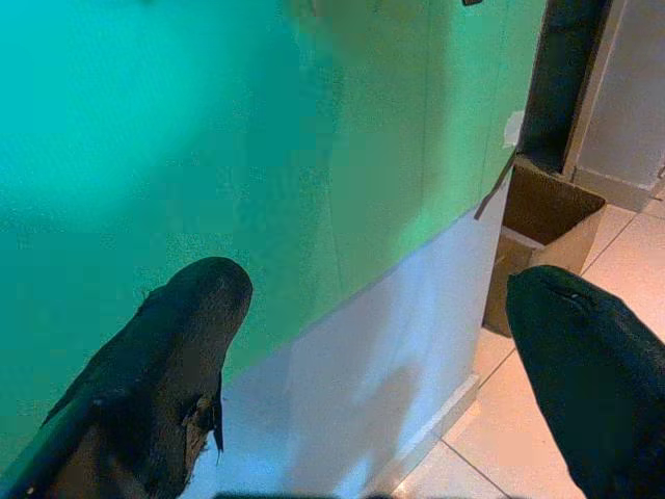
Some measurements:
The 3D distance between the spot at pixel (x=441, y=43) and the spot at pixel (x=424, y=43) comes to 2 cm.
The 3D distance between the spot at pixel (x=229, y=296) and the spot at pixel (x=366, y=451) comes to 64 cm.
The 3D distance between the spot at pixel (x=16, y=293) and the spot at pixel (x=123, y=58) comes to 13 cm.
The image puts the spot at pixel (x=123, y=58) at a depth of 20 cm.
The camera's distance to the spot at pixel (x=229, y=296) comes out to 9 cm.
